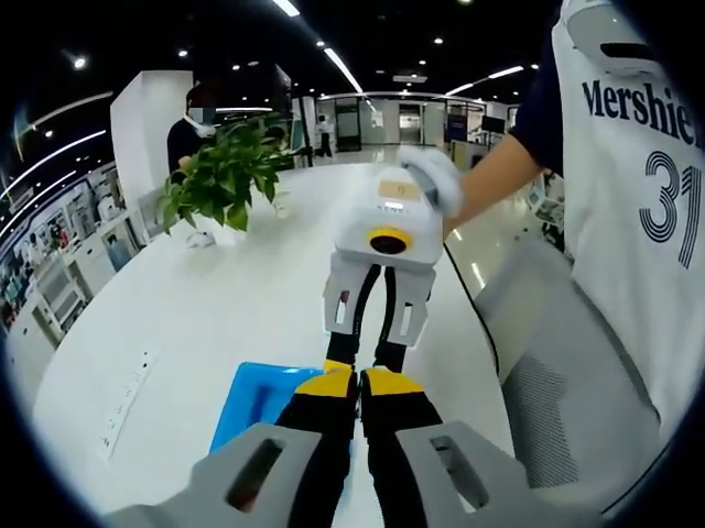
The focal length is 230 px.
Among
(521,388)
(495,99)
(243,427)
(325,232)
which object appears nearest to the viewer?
(243,427)

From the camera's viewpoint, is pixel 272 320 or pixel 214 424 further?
pixel 272 320

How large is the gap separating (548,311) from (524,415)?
0.152 metres

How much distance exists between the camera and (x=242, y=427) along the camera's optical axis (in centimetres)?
20.8

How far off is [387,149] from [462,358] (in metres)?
6.079

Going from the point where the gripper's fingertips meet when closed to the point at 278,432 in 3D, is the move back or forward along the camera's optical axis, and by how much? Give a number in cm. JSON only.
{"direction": "back", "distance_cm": 6.4}

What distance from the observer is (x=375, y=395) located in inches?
3.22

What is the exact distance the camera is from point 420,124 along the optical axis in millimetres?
5173

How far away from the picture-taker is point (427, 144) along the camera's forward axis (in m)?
5.398

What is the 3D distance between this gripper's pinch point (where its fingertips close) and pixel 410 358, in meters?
0.217

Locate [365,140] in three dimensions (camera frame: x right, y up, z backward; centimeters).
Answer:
(24.4, 343.1, -572.0)

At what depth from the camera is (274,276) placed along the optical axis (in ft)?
1.602

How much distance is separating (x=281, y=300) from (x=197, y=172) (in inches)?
16.30

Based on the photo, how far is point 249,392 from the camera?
245 mm

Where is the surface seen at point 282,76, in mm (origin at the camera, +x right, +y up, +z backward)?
(-532, 1364, -1199)

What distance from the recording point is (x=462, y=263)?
183.1 centimetres

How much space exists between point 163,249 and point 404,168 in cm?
94.0

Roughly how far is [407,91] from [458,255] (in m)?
5.273

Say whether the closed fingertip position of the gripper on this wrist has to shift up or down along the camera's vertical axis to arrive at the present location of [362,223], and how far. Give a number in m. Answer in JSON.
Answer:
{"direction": "up", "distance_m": 0.083}

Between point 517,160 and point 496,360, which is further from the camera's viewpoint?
point 496,360

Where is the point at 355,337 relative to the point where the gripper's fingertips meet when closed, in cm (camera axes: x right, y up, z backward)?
(-0.4, 0.4, -5.6)

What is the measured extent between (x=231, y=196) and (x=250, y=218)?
30.6 centimetres

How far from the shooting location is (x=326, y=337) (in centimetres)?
34.8

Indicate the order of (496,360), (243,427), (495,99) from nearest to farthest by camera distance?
1. (243,427)
2. (496,360)
3. (495,99)

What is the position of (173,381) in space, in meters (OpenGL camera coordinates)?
(-0.300, -0.190, -0.256)

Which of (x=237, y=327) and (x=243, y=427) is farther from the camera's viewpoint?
(x=237, y=327)

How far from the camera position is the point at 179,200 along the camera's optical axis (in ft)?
1.505
